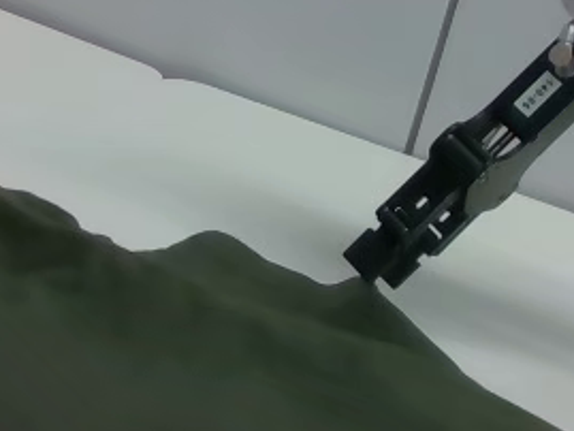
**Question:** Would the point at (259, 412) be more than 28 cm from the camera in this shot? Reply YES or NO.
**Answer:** YES

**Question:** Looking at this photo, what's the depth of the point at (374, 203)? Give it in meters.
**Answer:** 0.786 m

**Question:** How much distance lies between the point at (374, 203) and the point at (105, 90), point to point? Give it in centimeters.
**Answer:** 20.4 cm

